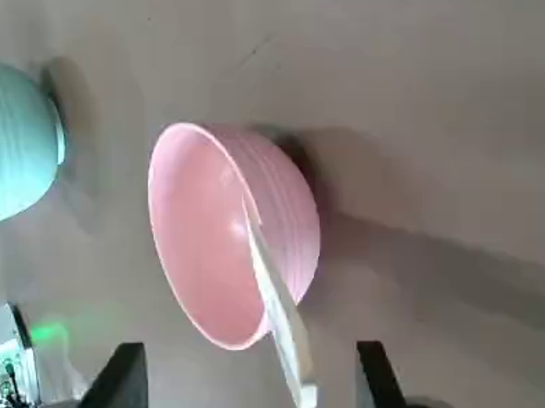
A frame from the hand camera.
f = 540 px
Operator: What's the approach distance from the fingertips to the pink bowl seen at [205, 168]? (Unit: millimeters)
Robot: I'd say 167 mm.
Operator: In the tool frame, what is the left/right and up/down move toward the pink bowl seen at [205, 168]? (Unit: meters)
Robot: It's 0.038 m to the left and 0.036 m up.
